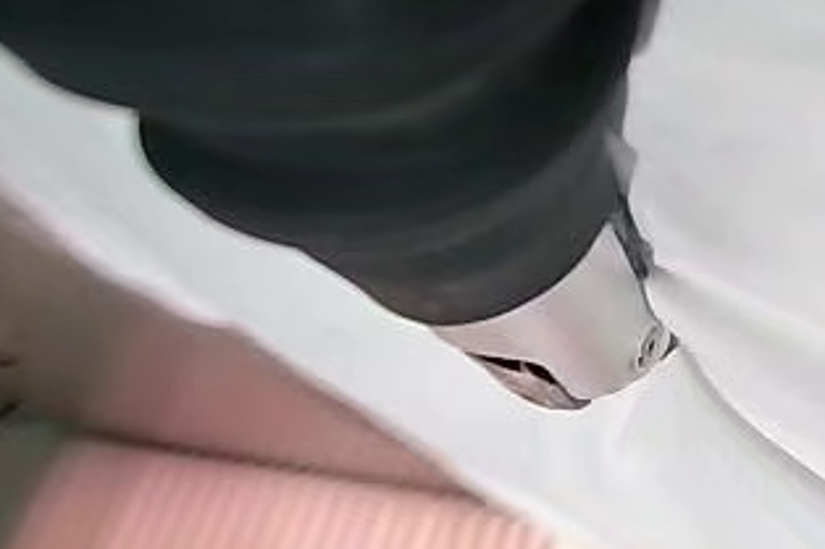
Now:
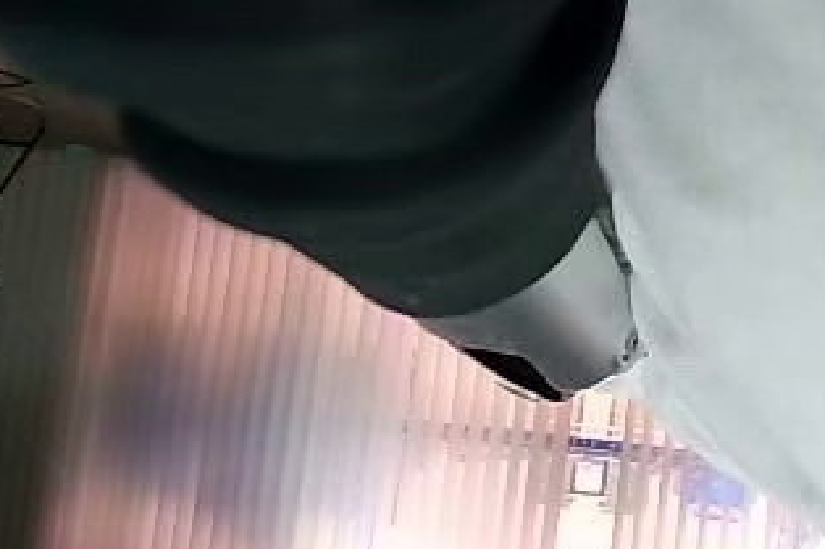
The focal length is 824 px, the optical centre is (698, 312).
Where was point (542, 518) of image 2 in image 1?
out of view
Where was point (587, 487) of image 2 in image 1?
out of view
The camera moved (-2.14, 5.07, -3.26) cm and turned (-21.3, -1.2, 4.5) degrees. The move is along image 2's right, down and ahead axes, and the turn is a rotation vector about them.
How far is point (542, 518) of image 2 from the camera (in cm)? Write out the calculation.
Same point in image 1: out of view, so can't triangulate
Depth ≈ 180.4 cm
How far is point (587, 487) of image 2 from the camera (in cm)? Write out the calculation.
Same point in image 1: out of view, so can't triangulate
Depth ≈ 179.7 cm
